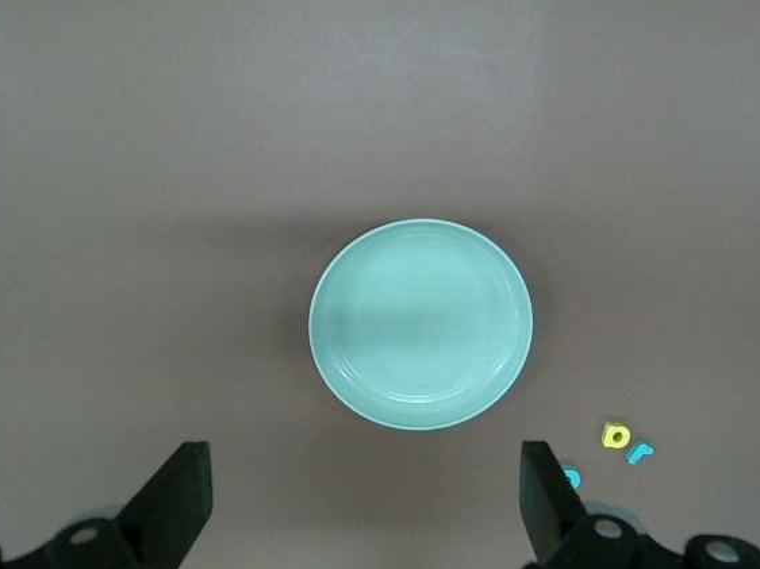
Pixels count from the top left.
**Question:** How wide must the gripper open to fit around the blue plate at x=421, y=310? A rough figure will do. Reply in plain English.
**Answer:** The estimated width of the blue plate at x=421, y=310 is 0.20m.

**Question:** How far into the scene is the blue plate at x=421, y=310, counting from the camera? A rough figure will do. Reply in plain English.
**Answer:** The camera sees the blue plate at x=421, y=310 at a depth of 0.48m.

